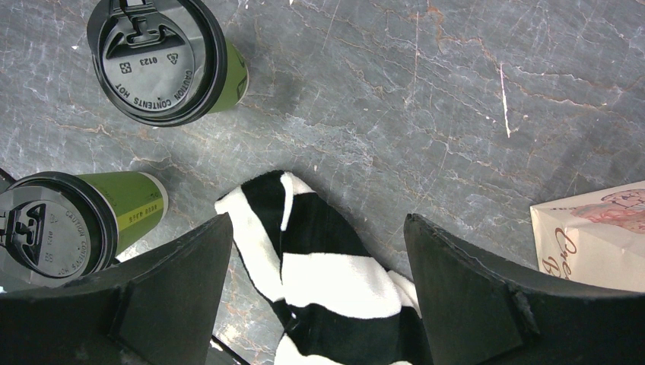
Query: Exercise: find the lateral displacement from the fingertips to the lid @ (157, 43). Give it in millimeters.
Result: For the lid @ (157, 43): 100 millimeters to the left.
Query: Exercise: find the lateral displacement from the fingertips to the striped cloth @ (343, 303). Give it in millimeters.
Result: For the striped cloth @ (343, 303): 22 millimeters to the right.
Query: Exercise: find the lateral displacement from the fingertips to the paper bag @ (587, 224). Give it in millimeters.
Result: For the paper bag @ (587, 224): 211 millimeters to the right.
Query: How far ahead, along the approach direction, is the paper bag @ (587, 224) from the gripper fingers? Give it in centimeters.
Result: The paper bag @ (587, 224) is 5.5 centimeters ahead.
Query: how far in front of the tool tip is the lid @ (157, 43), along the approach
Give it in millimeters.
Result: 115 millimeters along the approach axis.
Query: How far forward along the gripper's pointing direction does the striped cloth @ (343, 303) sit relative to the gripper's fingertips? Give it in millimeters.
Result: That'd be 24 millimeters.
